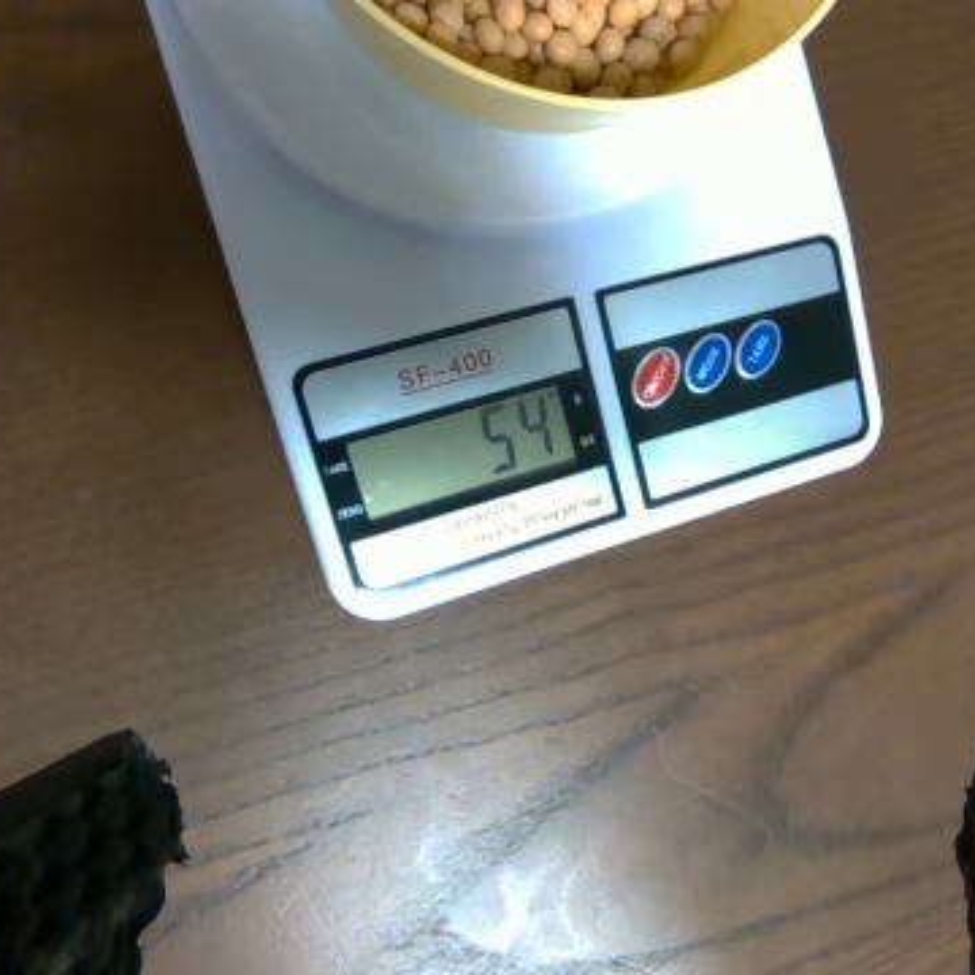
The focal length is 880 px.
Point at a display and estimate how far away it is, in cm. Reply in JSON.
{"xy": [475, 448], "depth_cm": 20.8}
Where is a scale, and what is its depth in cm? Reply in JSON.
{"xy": [553, 310], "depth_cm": 20.9}
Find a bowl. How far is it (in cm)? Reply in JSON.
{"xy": [450, 90], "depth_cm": 14.9}
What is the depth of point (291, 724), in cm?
21.6
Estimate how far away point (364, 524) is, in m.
0.203
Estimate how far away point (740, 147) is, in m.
0.220
